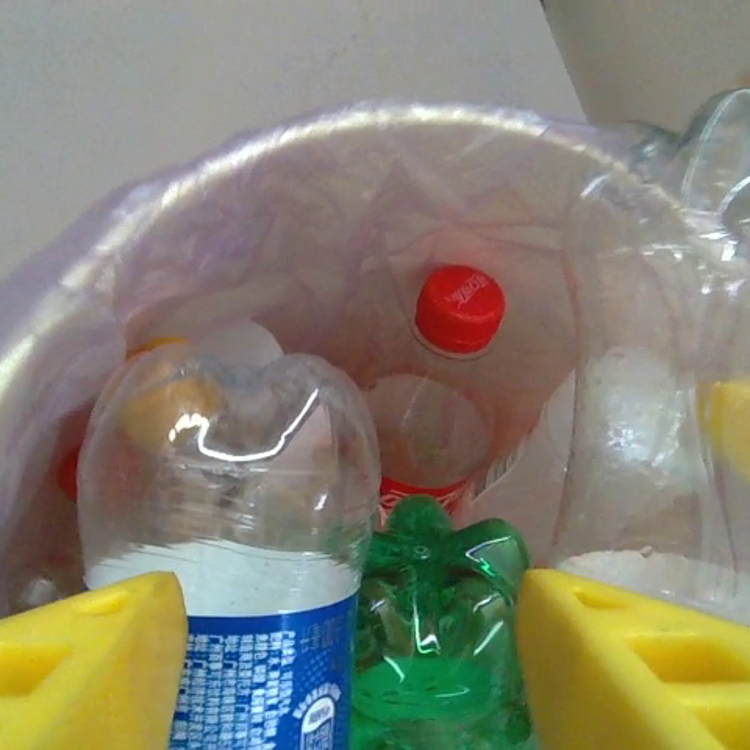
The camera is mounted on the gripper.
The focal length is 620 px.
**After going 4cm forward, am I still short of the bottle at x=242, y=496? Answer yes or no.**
no

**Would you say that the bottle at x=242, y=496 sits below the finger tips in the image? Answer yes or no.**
no

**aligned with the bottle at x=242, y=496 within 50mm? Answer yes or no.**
yes

